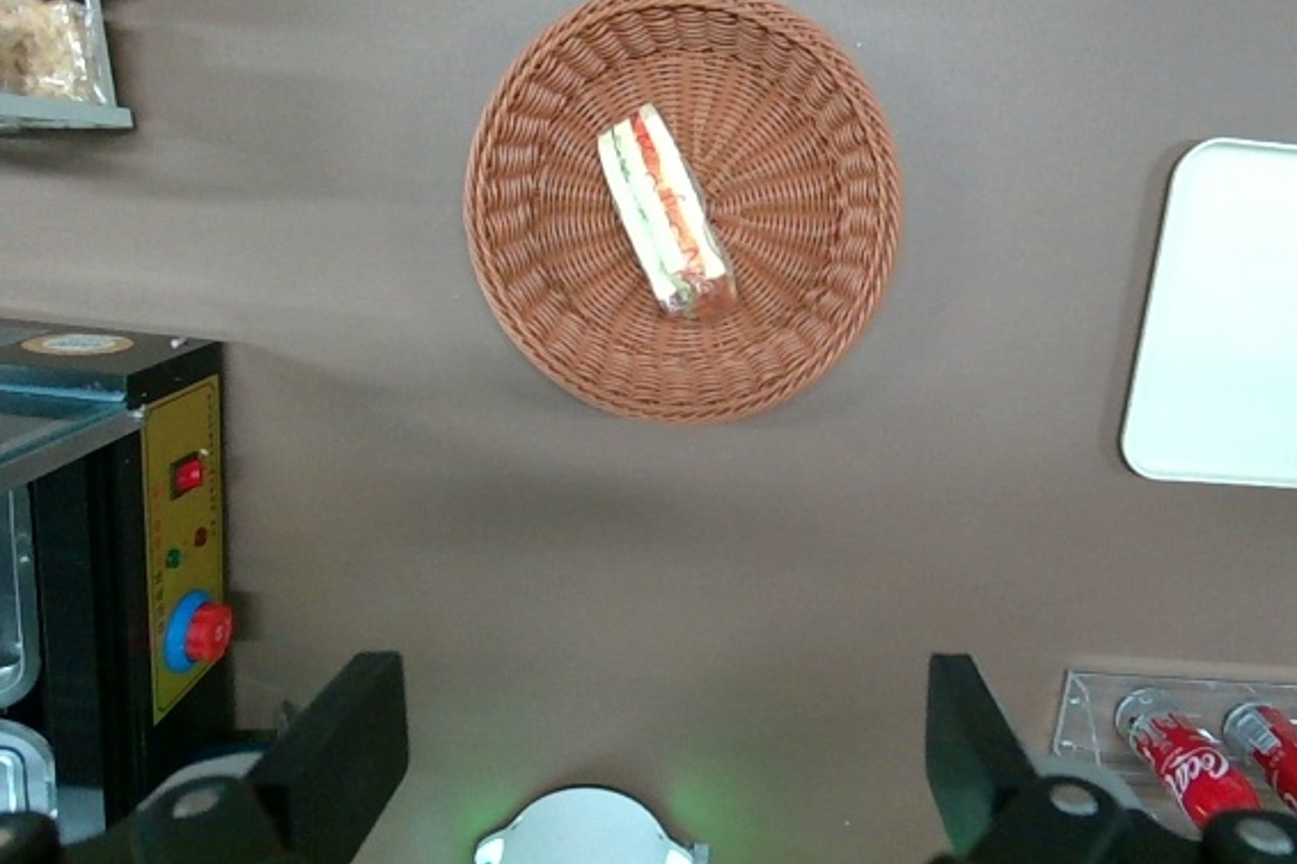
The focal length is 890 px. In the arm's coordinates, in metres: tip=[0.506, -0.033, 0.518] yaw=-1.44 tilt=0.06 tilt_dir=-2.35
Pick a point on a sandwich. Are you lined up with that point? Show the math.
Sandwich: pixel (665, 211)
Where the gripper would land: (694, 317)
Error right in the image: about -0.016 m
Error up in the image: about 0.074 m
Image right, in the arm's axes = (cos(yaw), sin(yaw)) = (cos(-1.44), sin(-1.44)) = (0.130, -0.991)
Image up, in the arm's axes = (-sin(yaw), cos(yaw)) = (0.991, 0.130)
Move = error right * image right + error up * image up = -0.016 * (0.130, -0.991) + 0.074 * (0.991, 0.130) = (0.071, 0.025) m
New position = tip + move = (0.506, -0.033) + (0.071, 0.025) = (0.577, -0.008) m
Length of the move = sqrt(0.071^2 + 0.025^2) = 0.075 m
Lined up (within 0.02 m)? 0.075 >= 0.02, so no
